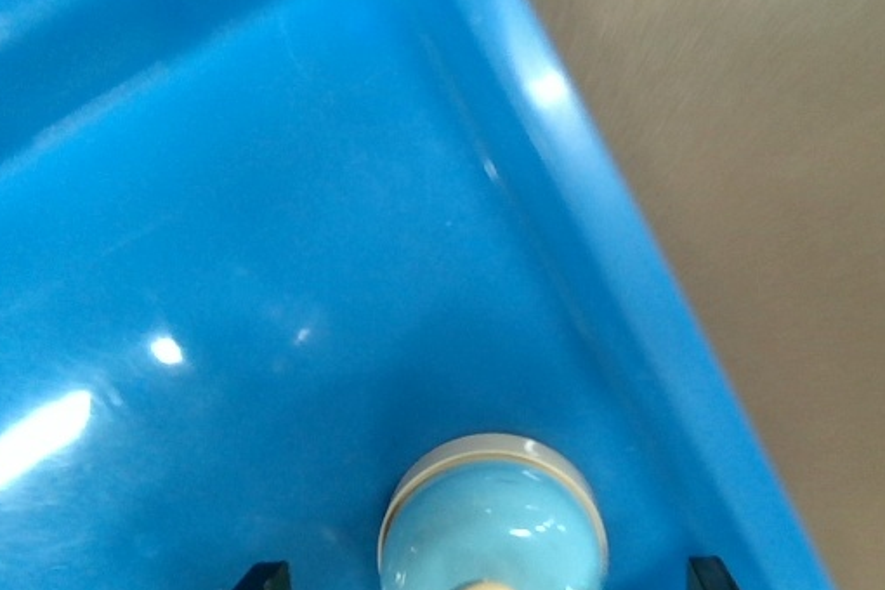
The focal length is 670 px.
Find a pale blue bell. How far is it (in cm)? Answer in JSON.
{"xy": [491, 554], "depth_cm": 15.8}
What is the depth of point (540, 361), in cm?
19.4
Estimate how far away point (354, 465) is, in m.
0.198
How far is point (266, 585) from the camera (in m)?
0.135
